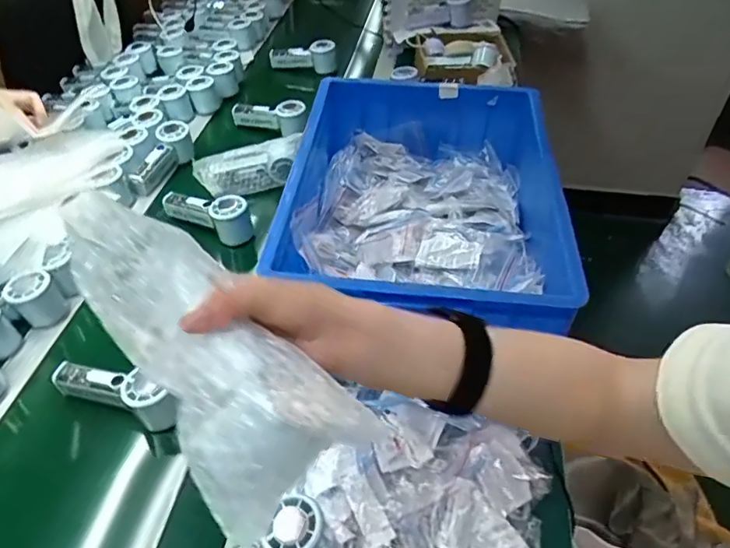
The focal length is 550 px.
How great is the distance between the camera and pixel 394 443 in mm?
582

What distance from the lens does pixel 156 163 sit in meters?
0.931

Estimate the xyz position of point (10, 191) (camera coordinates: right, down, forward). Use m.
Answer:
(-0.521, -0.122, 0.802)

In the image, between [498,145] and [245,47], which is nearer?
[498,145]

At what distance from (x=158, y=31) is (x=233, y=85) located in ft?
1.036

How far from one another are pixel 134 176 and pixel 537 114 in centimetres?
64.7

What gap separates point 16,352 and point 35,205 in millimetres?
236

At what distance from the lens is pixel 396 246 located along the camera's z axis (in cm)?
72.7

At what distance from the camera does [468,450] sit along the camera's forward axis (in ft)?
1.911

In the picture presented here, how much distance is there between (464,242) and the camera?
0.708 metres

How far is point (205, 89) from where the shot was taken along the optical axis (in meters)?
1.063

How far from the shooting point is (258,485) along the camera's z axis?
0.269 metres

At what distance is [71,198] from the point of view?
2.718 feet

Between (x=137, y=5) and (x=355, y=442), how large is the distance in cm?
123.7

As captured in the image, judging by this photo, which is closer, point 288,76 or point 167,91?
point 167,91

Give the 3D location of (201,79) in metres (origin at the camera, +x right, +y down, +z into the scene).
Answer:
(-0.324, -0.385, 1.079)

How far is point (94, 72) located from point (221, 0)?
0.480 m

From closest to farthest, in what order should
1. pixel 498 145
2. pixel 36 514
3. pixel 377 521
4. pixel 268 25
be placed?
pixel 377 521, pixel 498 145, pixel 36 514, pixel 268 25

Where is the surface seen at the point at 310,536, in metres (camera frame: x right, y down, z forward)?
(-0.048, 0.232, 0.482)

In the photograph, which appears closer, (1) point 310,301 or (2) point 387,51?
(1) point 310,301

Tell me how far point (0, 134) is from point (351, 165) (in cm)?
50.4

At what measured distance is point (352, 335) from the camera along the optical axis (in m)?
0.330

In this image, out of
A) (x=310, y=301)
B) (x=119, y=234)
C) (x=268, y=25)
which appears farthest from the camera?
(x=268, y=25)
